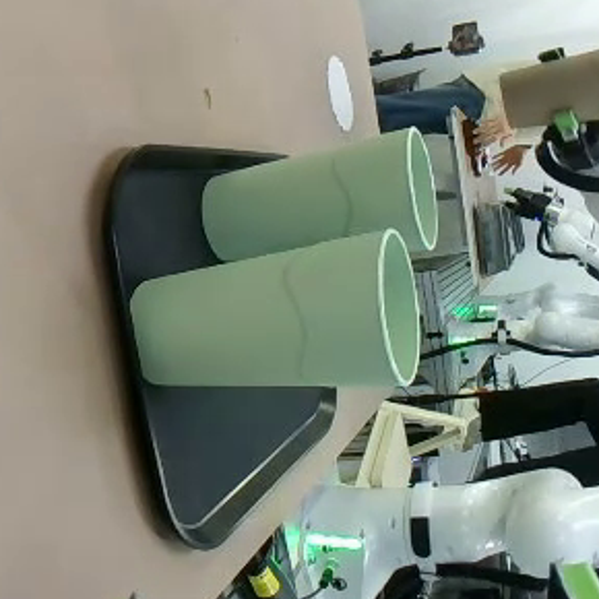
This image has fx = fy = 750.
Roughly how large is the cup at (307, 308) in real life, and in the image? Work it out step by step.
True size ≈ 16.6 cm
Edge pixels: (131, 308), (418, 308)
Size in the image = 418 - 131 = 287 px
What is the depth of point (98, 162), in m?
0.41
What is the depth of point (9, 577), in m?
0.30
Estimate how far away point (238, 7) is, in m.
0.66
